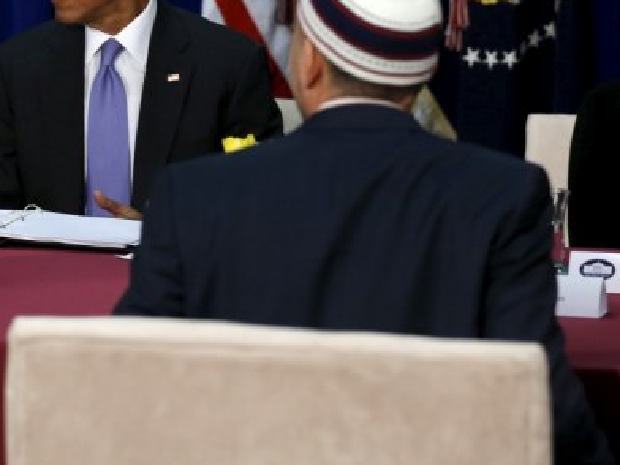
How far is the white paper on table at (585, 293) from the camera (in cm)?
501.8
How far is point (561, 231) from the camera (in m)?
5.577
